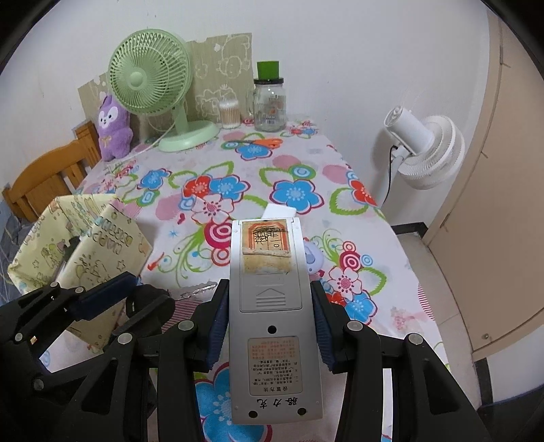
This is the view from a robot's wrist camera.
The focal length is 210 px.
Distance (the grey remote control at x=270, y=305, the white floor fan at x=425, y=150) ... 0.672 m
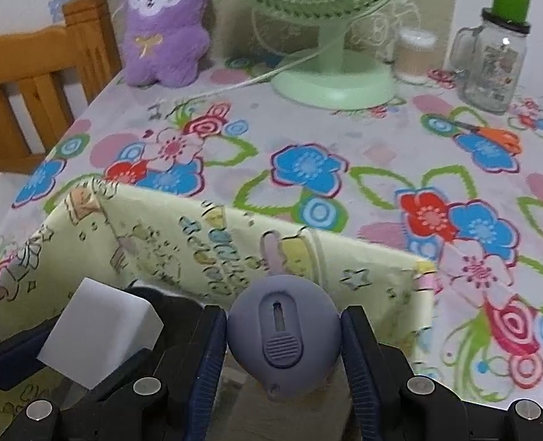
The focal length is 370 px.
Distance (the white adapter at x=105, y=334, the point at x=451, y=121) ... 0.436 m
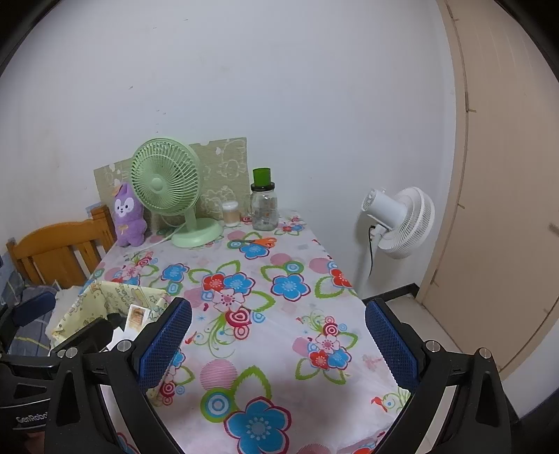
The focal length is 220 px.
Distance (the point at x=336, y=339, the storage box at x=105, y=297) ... 0.445 m
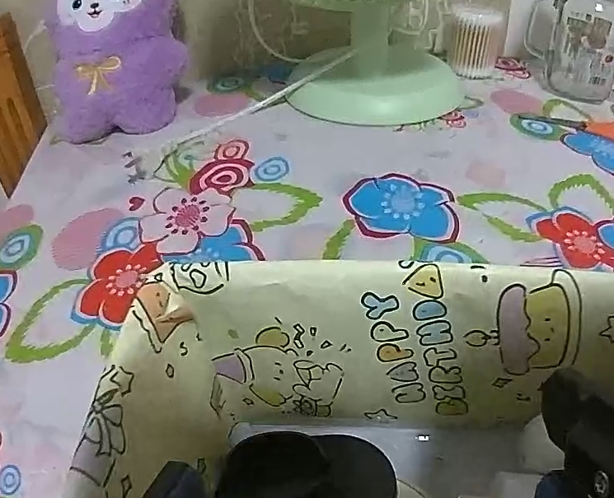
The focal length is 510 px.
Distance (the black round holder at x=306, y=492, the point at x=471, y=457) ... 0.072 m
